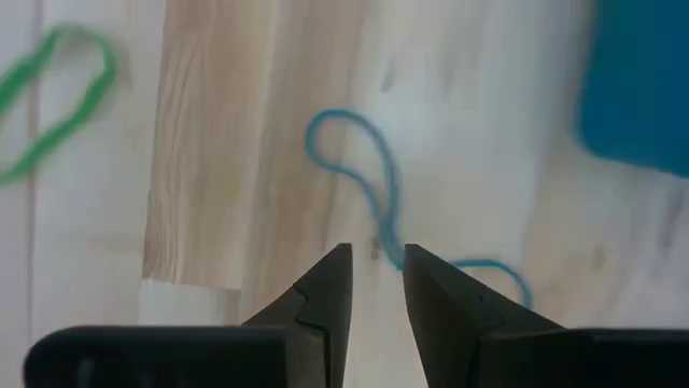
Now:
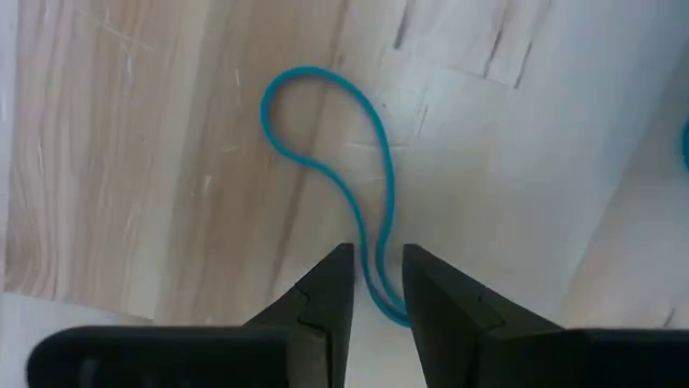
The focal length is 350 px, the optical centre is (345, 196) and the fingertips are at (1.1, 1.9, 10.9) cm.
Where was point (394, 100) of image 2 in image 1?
[388, 124]
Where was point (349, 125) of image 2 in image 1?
[362, 144]
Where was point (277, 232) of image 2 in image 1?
[323, 218]
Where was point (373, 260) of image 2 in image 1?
[388, 235]
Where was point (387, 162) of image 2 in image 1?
[389, 164]
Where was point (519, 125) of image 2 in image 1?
[464, 131]
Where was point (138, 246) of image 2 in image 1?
[231, 239]
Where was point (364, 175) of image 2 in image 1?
[375, 174]
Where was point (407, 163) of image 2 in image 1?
[400, 164]
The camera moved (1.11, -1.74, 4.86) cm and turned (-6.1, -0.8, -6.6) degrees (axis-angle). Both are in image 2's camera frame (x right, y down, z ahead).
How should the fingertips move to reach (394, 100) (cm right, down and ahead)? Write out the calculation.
Same point in image 1: (388, 124)
Lens distortion: small
Without the rotation = (388, 124) rotated by (6.1, 0.8, 6.6) degrees = (405, 90)
Disparity in x = 405 - 394 = 11 px
Pixels from centre = 405 - 345 = 60 px
Depth = (focal length * move right - pixels from centre * move ahead) / disparity = (350 * 1.11 - 60 * 4.86) / 11 = (388.5 - 291.6) / 11 = 96.9 / 11 = 8.8 cm
Right of the camera = (x - centre x) * depth / focal length = (394 - 345) * 8.8 / 350 = 1.2 cm
Down from the camera = (y - centre y) * depth / focal length = (100 - 196) * 8.8 / 350 = -2.4 cm
From the fingertips = (right, down, depth) - fingertips = (1.2, -2.4, 8.8) - (1.1, 1.9, 10.9) = (0.1, -4.3, -2.1) cm
Would closing now pinch that exact spot? no
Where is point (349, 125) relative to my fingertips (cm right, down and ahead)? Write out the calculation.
Same point in image 1: (362, 144)
Lens distortion: small
Without the rotation = (362, 144) rotated by (6.1, 0.8, 6.6) degrees = (375, 108)
Disparity in x = 375 - 349 = 26 px
Pixels from centre = 375 - 345 = 30 px
Depth = (focal length * move right - pixels from centre * move ahead) / disparity = (350 * 1.11 - 30 * 4.86) / 26 = (388.5 - 145.8) / 26 = 242.7 / 26 = 9.3 cm
Right of the camera = (x - centre x) * depth / focal length = (349 - 345) * 9.3 / 350 = 0.1 cm
Down from the camera = (y - centre y) * depth / focal length = (125 - 196) * 9.3 / 350 = -1.9 cm
From the fingertips = (right, down, depth) - fingertips = (0.1, -1.9, 9.3) - (1.1, 1.9, 10.9) = (-1.0, -3.8, -1.6) cm
Would closing now pinch that exact spot? no
